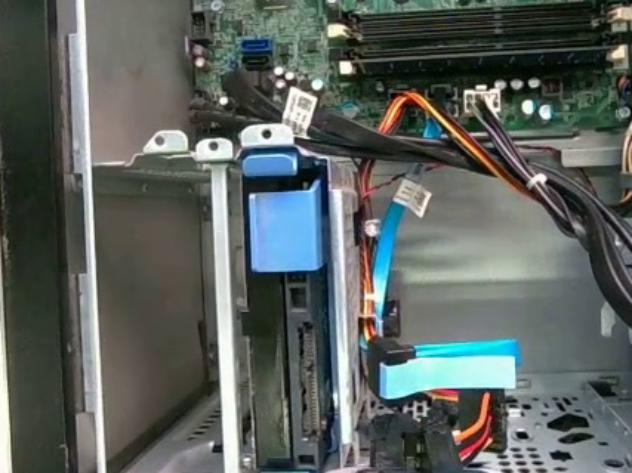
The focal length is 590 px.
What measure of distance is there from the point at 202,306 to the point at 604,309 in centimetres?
22.0

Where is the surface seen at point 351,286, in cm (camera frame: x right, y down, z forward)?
(1.4, 1.9, 22.4)

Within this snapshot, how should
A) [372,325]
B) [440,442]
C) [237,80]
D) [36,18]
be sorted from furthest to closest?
1. [237,80]
2. [372,325]
3. [36,18]
4. [440,442]

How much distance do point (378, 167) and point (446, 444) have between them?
0.19 metres

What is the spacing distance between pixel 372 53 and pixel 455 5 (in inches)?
2.17

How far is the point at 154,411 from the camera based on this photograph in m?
0.27

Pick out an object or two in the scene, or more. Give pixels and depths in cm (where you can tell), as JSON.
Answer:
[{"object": "blue flat cable plug", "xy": [446, 370]}, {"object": "disk", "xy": [292, 354], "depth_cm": 19.9}]

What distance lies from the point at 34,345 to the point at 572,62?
283 millimetres

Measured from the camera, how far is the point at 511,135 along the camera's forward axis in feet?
1.02

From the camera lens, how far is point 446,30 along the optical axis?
0.31 m

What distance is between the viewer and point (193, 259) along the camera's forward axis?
1.121ft

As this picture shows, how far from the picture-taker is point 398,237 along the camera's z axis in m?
0.34

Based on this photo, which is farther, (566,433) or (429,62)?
(429,62)

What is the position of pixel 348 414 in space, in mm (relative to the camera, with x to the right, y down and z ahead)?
(12, 61, 203)

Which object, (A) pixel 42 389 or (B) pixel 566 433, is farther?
(B) pixel 566 433

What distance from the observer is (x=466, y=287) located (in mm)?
337

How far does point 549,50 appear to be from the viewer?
281mm

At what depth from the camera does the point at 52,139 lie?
186 millimetres
